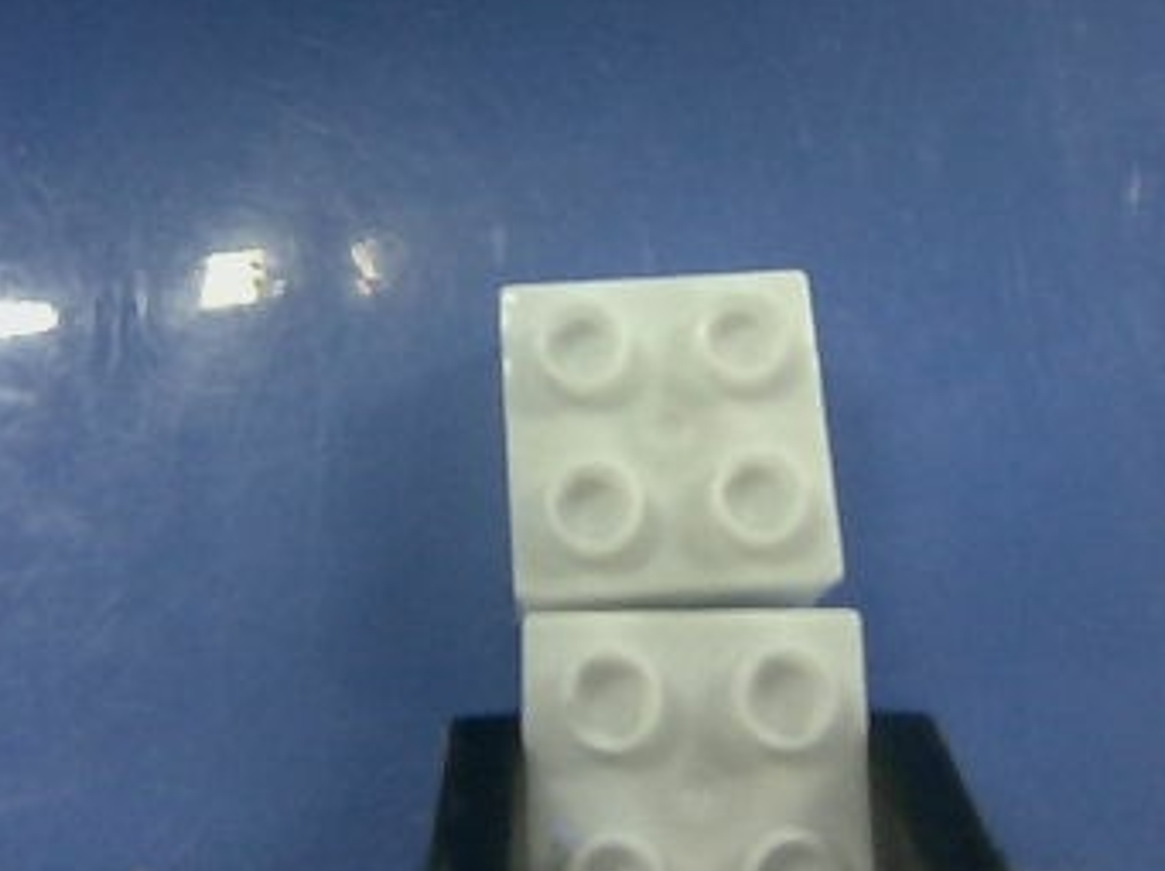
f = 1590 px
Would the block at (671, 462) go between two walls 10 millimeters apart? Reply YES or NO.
NO.
